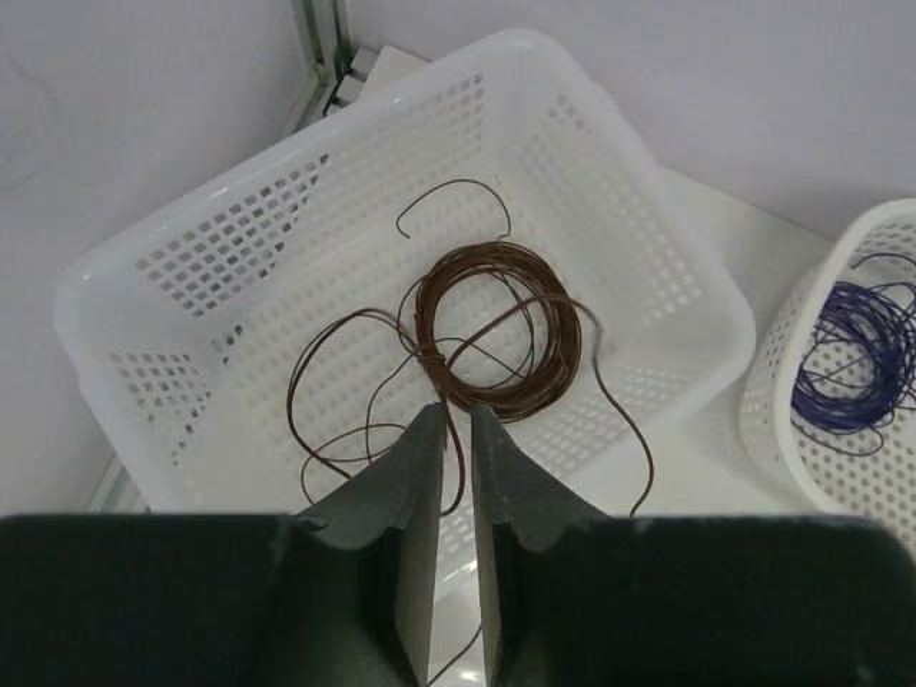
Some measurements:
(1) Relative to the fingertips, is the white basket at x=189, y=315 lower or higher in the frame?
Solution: higher
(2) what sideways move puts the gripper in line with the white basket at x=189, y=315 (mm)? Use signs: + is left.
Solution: 187
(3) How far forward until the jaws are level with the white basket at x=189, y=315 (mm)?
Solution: 182
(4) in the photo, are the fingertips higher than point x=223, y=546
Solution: yes
